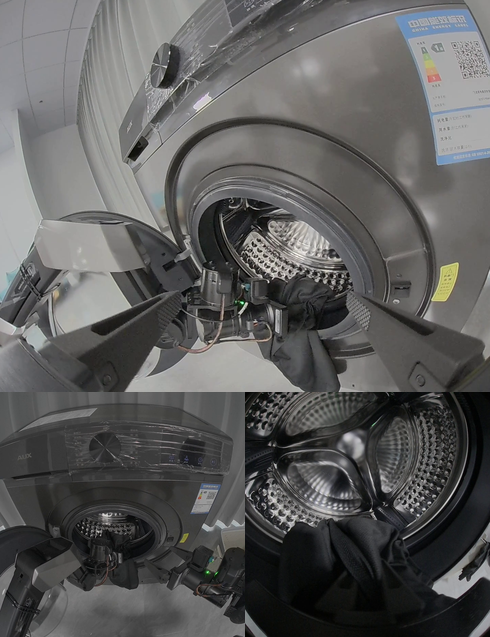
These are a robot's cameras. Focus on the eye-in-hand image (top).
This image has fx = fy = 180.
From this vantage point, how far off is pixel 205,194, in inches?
About 10.3 in.
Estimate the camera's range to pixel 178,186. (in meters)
Somewhere near 0.306 m.
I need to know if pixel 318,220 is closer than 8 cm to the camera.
no
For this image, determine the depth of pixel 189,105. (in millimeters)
Estimated at 198 mm.
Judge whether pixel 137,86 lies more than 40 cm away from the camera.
yes
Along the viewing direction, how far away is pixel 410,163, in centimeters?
Pixel 410,163 sits about 9.8 cm away.
